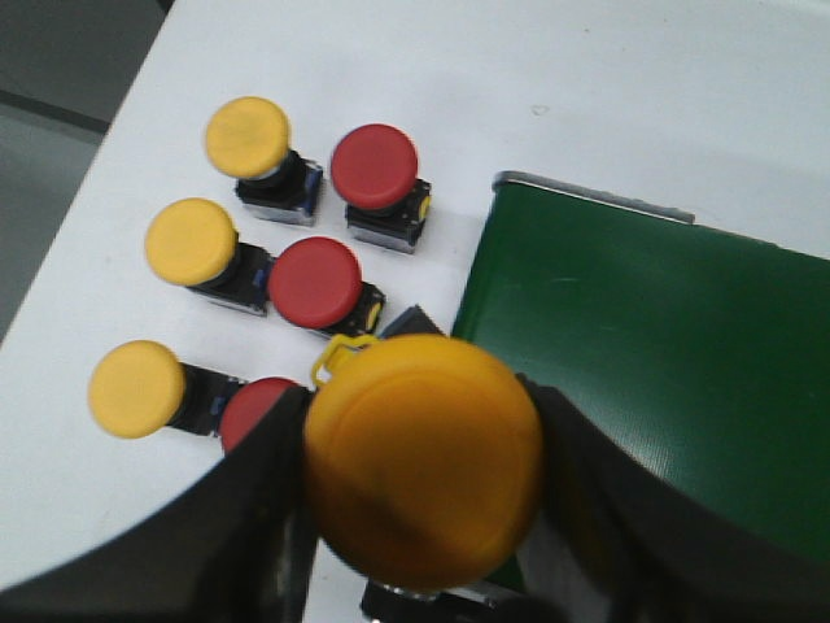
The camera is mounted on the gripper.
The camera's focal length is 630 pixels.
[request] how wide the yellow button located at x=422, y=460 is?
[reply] 3.8 centimeters.
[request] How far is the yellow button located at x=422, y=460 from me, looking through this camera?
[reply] 10.0 centimeters.
